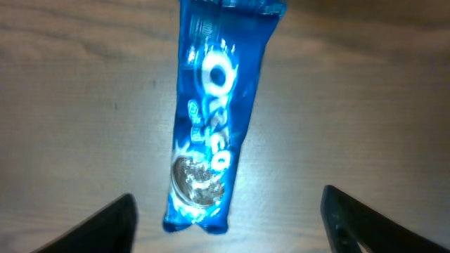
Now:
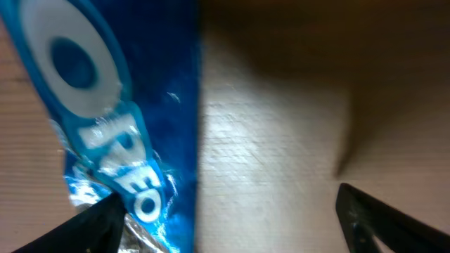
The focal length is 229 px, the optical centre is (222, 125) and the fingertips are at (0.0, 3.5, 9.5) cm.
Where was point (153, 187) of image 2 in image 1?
[226, 148]
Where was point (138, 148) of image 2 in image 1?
[225, 116]
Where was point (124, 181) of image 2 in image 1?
[213, 137]
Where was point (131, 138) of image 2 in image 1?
[223, 110]
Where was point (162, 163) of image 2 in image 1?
[234, 128]
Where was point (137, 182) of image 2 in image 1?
[220, 142]
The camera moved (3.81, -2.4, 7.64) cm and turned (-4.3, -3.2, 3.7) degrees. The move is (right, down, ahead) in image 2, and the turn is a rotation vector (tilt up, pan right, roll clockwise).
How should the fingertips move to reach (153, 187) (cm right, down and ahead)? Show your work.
In image 1: (226, 148)
Lens distortion: small
With the camera's turn undone = (226, 148) rotated by (4.3, 3.2, -3.7) degrees = (240, 130)
Shift in x = 240 - 153 = 87 px
Pixels from centre = 240 - 222 = 18 px
Depth = (focal length * move right - pixels from centre * move ahead) / shift = (229 * 3.81 - 18 * 7.64) / 87 = (872.49 - 137.52) / 87 = 734.97 / 87 = 8.4 cm
Right of the camera = (x - centre x) * depth / focal length = (153 - 222) * 8.4 / 229 = -2.5 cm
Down from the camera = (y - centre y) * depth / focal length = (187 - 125) * 8.4 / 229 = 2.3 cm
Offset = (right, down, depth) - fingertips = (-2.5, 2.3, 8.4) - (0.0, 3.5, 9.5) = (-2.5, -1.2, -1.1) cm
Would closing now pinch that exact spot? maybe
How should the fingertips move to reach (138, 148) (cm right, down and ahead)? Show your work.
In image 1: (225, 116)
Lens distortion: small
With the camera's turn undone = (225, 116) rotated by (4.3, 3.2, -3.7) degrees = (237, 98)
Shift in x = 237 - 138 = 99 px
Pixels from centre = 237 - 222 = 15 px
Depth = (focal length * move right - pixels from centre * move ahead) / shift = (229 * 3.81 - 15 * 7.64) / 99 = (872.49 - 114.6) / 99 = 757.89 / 99 = 7.7 cm
Right of the camera = (x - centre x) * depth / focal length = (138 - 222) * 7.7 / 229 = -2.8 cm
Down from the camera = (y - centre y) * depth / focal length = (148 - 125) * 7.7 / 229 = 0.8 cm
Offset = (right, down, depth) - fingertips = (-2.8, 0.8, 7.7) - (0.0, 3.5, 9.5) = (-2.8, -2.7, -1.8) cm
Would closing now pinch that exact spot? no
